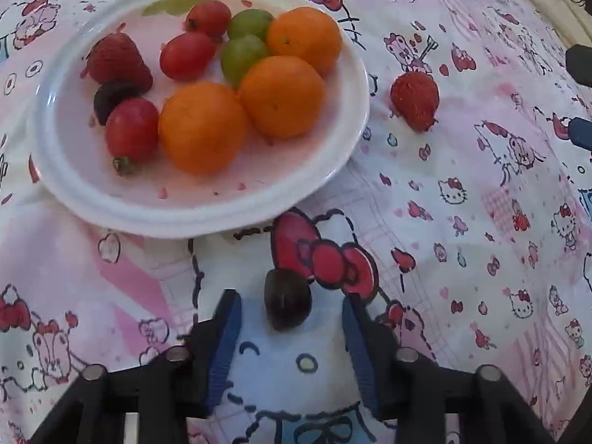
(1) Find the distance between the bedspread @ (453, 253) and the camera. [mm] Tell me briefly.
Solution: Around 141 millimeters.
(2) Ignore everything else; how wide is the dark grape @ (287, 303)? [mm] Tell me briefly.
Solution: About 19 millimeters across.
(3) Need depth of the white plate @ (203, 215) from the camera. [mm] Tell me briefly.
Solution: I'd estimate 114 millimeters.
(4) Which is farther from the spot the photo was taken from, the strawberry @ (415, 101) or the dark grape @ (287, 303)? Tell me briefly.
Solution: The strawberry, by depth.
